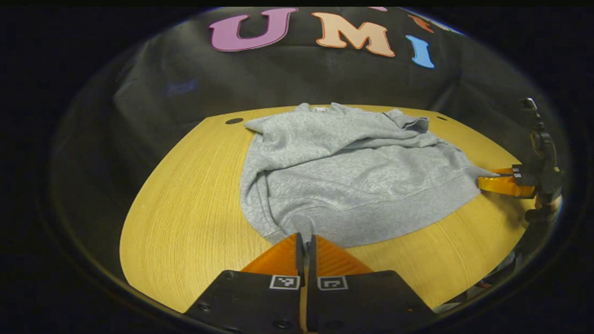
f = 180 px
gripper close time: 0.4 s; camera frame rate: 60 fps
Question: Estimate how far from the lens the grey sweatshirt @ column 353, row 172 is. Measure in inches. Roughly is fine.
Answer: 9 in

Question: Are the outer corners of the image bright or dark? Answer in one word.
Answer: Dark

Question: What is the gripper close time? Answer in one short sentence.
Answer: The gripper close time is 0.4 s.

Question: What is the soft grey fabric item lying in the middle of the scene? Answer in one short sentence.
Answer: It is a grey sweatshirt.

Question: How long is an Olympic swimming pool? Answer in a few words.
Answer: 50 metres long

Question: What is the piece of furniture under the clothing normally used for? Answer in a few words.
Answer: Working or putting things on

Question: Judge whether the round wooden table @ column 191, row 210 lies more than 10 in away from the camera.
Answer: Nope

